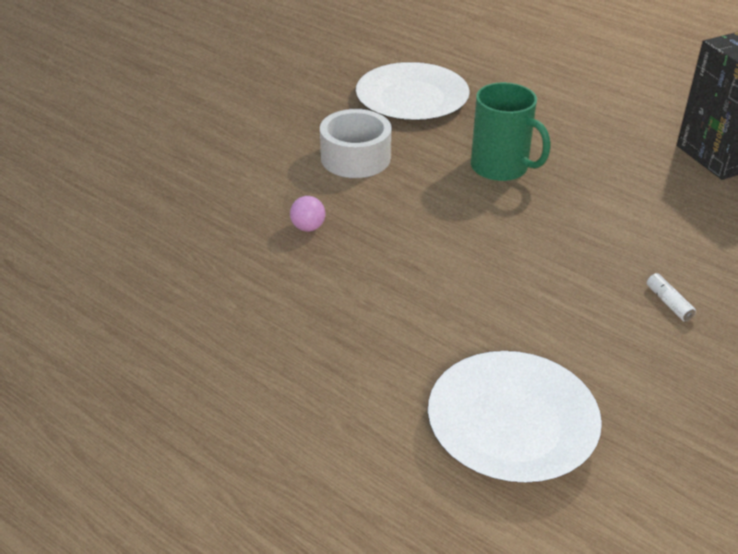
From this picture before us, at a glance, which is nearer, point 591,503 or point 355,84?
point 591,503

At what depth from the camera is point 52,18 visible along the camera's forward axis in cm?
161.6

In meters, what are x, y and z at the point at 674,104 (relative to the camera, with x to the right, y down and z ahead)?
(0.452, -0.254, 1.405)

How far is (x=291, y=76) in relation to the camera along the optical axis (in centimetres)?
146.6

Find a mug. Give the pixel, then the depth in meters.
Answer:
(505, 132), 1.205 meters

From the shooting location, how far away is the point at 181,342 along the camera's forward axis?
1.02 m

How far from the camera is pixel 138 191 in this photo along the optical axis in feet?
4.04

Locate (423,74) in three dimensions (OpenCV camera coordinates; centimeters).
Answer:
(8.4, -30.9, 145.1)

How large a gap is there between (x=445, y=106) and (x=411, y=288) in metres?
0.39

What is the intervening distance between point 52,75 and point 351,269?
0.66 meters

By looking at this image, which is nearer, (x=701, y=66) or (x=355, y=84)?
(x=701, y=66)

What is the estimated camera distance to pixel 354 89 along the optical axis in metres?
1.44

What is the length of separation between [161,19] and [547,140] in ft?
2.49

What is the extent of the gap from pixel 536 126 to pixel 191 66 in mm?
586

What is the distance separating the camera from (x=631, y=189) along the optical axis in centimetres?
124.0

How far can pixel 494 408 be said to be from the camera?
0.95 meters

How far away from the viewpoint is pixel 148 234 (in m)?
1.16
